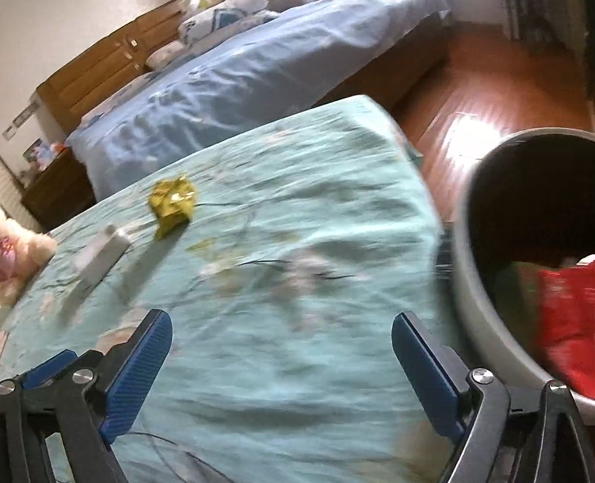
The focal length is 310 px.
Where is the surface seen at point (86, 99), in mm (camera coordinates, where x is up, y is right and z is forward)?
(1120, -1661, 1804)

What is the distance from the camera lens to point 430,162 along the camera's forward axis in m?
0.964

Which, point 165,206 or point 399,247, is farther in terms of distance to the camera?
point 165,206

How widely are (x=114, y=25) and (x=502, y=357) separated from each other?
3011mm

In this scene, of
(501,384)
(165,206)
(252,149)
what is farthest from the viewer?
(252,149)

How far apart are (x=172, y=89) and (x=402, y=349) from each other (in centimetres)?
73.0

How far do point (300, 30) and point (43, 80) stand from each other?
228.1 centimetres

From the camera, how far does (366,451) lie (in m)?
0.122

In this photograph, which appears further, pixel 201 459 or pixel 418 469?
pixel 201 459

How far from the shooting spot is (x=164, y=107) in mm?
592

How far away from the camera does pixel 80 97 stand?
1.770m

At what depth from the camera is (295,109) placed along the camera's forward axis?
0.749 metres

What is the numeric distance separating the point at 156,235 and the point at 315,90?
2.122 ft

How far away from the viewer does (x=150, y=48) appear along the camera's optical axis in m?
2.017

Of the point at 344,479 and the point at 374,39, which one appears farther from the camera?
the point at 374,39

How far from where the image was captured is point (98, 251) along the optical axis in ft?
1.019

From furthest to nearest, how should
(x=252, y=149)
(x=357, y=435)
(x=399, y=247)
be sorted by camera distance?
(x=252, y=149), (x=399, y=247), (x=357, y=435)

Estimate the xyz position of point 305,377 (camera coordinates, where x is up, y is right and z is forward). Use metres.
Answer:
(-0.077, 0.005, 0.162)

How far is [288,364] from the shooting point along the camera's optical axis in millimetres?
172

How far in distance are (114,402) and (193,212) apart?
0.280m

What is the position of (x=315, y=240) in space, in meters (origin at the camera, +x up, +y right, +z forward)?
(0.001, 0.013, 0.223)

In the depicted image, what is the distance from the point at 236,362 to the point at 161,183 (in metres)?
0.222

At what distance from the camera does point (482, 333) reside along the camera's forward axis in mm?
119
